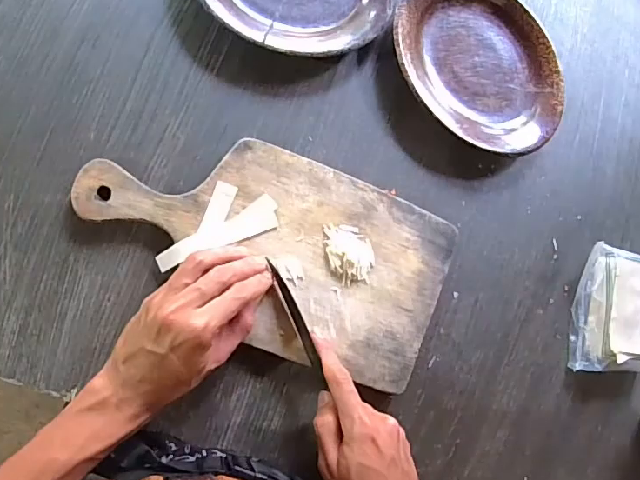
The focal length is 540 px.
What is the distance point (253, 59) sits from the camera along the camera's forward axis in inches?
17.63

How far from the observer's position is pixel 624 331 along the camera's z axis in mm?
518

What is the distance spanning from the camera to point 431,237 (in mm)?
471

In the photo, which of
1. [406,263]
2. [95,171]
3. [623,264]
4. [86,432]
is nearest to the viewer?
[86,432]

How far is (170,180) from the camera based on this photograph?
0.424 m

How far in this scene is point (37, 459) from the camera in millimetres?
320

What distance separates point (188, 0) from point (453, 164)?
0.281 m

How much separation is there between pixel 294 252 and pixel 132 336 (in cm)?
14.8

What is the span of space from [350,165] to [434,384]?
0.700 ft

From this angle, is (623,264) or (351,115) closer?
(351,115)

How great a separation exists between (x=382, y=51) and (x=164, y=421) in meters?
0.391

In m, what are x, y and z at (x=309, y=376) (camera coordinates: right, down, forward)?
(-0.007, 0.116, 0.445)

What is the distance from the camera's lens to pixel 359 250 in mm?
447

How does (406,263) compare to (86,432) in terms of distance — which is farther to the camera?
(406,263)

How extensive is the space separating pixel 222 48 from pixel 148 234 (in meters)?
0.176

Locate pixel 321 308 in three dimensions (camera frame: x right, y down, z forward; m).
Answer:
(0.001, 0.056, 0.439)

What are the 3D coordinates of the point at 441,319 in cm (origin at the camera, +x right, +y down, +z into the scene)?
(11.4, 7.0, 48.6)

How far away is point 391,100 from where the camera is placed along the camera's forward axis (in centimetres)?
48.6

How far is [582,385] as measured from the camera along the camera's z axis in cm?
54.2

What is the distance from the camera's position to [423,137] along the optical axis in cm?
48.7

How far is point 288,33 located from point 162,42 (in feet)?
0.354

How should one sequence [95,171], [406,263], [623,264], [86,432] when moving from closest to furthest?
[86,432] < [95,171] < [406,263] < [623,264]

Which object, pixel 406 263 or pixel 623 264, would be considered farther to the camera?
pixel 623 264
